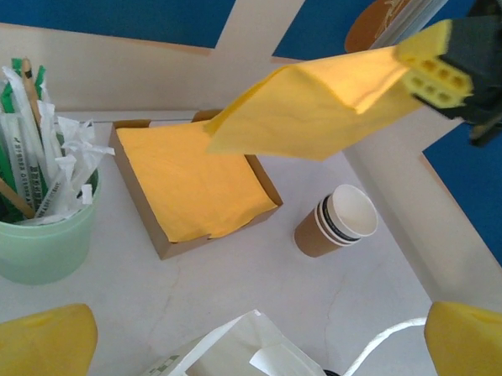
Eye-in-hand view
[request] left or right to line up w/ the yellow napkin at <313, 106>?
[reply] right
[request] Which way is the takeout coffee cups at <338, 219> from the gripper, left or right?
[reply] right
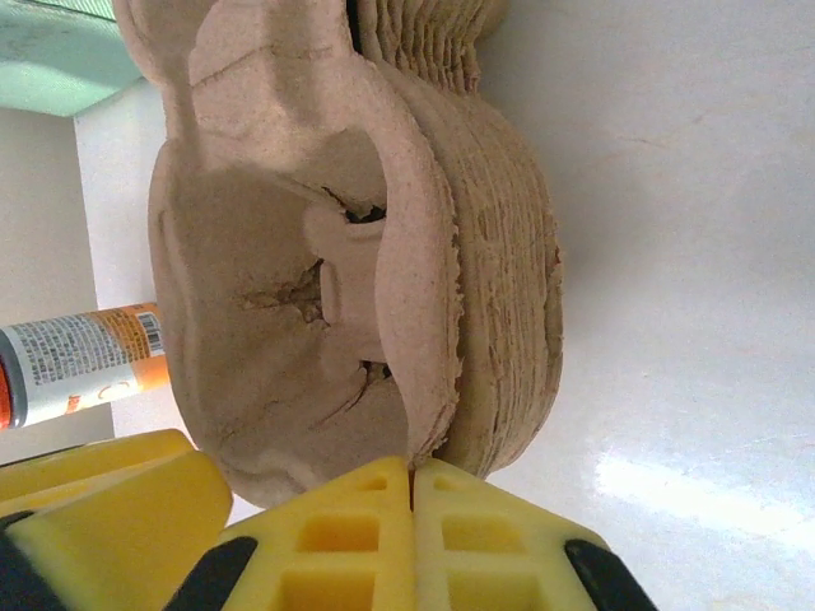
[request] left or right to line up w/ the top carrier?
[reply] left
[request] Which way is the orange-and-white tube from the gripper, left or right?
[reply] left
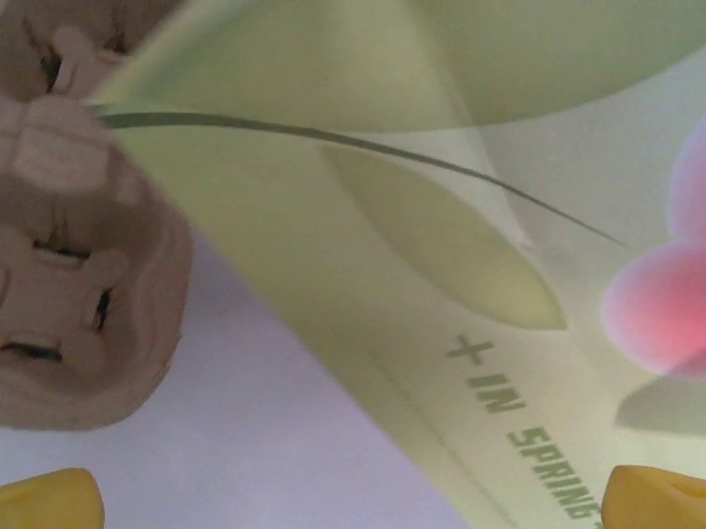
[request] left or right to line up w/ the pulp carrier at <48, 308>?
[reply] left
